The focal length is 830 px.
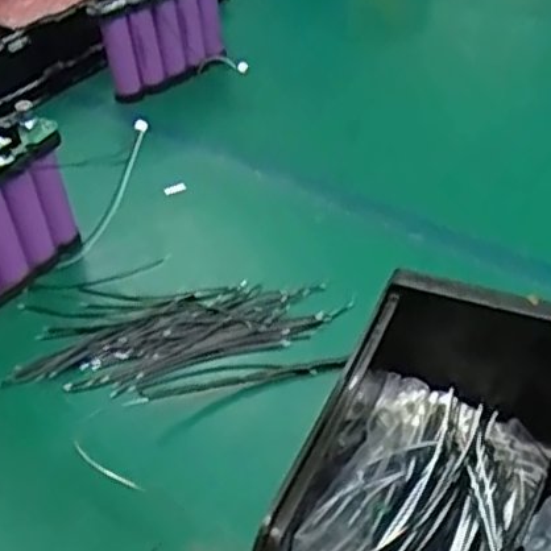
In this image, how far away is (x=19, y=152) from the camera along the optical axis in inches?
18.28

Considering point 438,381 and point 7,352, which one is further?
point 7,352

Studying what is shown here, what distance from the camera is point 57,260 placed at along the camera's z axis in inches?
20.01

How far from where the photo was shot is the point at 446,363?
1.287ft

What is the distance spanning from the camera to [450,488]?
327 millimetres

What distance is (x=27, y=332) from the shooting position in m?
0.461

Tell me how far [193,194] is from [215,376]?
0.636ft

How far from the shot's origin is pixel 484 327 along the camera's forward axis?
40.6cm

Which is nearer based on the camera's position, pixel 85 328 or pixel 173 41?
pixel 85 328

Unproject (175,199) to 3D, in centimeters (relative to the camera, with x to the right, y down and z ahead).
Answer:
(-6.9, -5.2, 57.5)

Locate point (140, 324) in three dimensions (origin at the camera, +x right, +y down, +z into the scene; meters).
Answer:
(-0.075, 0.028, 0.459)

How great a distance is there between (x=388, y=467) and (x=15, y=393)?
0.669 ft

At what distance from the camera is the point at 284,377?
427 millimetres

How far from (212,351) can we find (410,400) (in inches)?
4.73

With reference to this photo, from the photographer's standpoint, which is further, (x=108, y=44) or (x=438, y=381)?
(x=108, y=44)

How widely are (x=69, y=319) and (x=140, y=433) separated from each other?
0.103 meters

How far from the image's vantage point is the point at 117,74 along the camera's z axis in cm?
64.9

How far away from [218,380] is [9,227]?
15.7cm

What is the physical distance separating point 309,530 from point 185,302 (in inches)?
8.29

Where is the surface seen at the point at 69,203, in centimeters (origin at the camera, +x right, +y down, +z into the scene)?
(-12.6, -4.4, 50.6)

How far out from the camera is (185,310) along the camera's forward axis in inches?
18.31

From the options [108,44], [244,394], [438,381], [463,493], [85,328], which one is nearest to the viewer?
[463,493]

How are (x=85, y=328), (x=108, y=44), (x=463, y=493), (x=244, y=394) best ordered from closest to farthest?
(x=463, y=493)
(x=244, y=394)
(x=85, y=328)
(x=108, y=44)
